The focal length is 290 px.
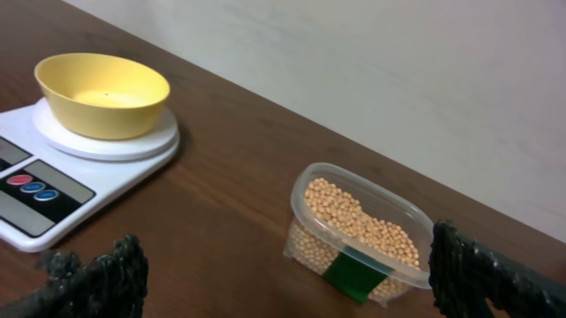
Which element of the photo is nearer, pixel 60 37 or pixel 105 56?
pixel 105 56

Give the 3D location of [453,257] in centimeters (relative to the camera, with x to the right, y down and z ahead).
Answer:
(4.8, 2.8, 7.9)

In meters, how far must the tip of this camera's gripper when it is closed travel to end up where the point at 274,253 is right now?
0.213

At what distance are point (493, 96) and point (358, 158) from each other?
10.00 inches

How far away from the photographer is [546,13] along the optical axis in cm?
43.2

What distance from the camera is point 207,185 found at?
0.345m

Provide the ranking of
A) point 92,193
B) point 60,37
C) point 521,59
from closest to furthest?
point 92,193
point 521,59
point 60,37

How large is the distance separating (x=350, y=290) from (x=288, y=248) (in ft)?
0.236

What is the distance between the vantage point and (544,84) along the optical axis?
0.471 meters

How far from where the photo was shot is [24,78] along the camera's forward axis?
0.394 meters

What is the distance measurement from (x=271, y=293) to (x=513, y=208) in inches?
22.64

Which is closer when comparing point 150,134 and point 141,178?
point 141,178

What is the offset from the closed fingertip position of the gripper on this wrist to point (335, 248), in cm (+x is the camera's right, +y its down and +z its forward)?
(5.0, 4.8, 16.4)

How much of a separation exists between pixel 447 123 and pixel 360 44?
8.72 inches

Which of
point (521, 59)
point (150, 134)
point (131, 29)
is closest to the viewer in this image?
point (150, 134)

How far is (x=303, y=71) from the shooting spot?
22.58 inches

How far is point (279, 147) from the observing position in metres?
0.477

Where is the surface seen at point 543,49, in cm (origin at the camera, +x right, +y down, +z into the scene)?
(41.7, -17.1, 45.1)

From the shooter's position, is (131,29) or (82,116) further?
(131,29)

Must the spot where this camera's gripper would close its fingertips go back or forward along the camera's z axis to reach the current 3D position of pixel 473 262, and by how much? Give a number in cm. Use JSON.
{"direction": "back", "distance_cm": 2.3}

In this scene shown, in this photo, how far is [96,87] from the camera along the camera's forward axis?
33.2 centimetres

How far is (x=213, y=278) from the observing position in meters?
0.252

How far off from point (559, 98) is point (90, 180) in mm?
684

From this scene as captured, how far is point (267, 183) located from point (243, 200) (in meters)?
0.052

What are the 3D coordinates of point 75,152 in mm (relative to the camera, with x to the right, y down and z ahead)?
(-194, -5, 270)

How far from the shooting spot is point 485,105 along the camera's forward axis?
50.8 centimetres

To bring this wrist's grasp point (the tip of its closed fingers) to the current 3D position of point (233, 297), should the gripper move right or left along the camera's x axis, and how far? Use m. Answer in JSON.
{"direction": "left", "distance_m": 0.040}
